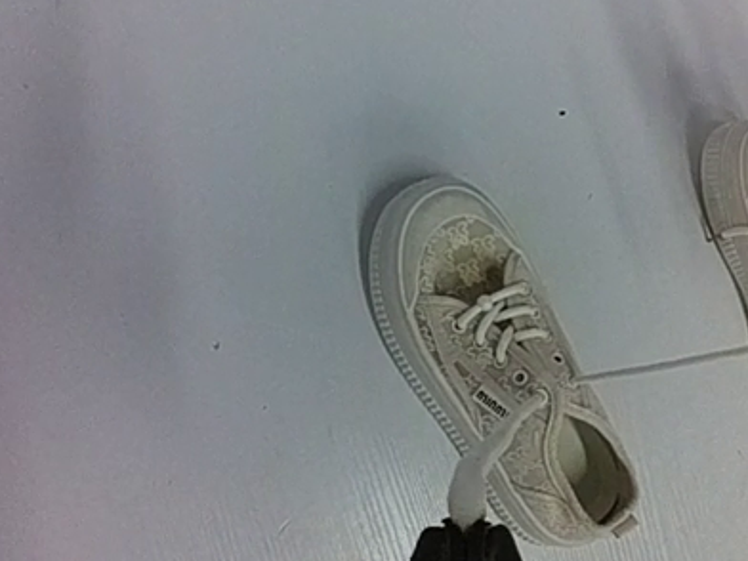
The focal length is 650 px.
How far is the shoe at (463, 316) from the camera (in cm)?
39.0
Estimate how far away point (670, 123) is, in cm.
51.7
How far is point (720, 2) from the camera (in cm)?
57.8
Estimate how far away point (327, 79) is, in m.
0.43
